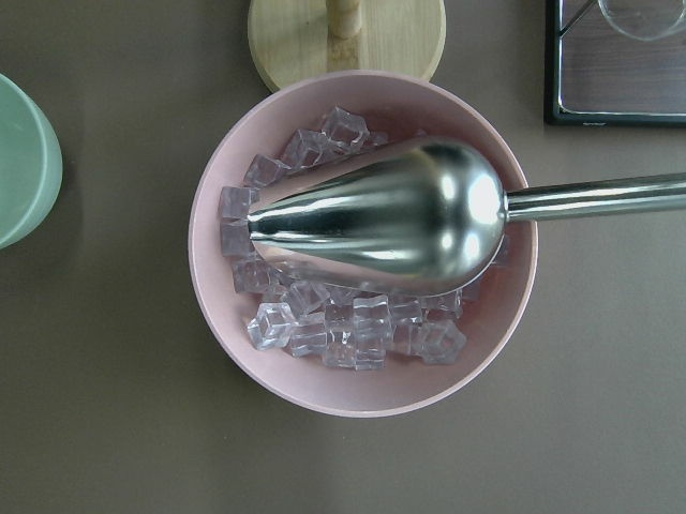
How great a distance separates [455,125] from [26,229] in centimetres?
29.9

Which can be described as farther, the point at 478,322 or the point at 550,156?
the point at 550,156

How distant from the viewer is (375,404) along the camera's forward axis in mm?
290

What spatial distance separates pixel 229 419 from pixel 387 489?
0.131 meters

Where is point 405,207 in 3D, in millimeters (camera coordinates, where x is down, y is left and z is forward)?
(-26, -33, 270)

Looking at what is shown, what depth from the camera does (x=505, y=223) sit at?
27.0cm

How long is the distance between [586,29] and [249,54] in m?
0.258

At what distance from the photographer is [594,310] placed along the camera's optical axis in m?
0.375

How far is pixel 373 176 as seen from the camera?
0.278 m

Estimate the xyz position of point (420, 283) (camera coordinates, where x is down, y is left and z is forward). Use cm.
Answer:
(1.6, -4.4, 28.4)

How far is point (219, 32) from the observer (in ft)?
1.269

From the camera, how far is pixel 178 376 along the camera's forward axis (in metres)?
0.381

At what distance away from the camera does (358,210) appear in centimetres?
27.7

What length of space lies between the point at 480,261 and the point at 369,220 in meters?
0.066

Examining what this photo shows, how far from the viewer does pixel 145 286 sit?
0.384 meters

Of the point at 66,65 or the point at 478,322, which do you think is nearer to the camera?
the point at 478,322

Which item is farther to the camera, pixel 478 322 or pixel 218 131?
pixel 218 131

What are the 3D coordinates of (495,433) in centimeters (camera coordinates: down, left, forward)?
(13.5, -11.4, 37.5)

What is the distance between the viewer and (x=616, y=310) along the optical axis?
374 millimetres

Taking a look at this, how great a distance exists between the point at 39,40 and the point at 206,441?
0.342 metres

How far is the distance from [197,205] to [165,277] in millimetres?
121
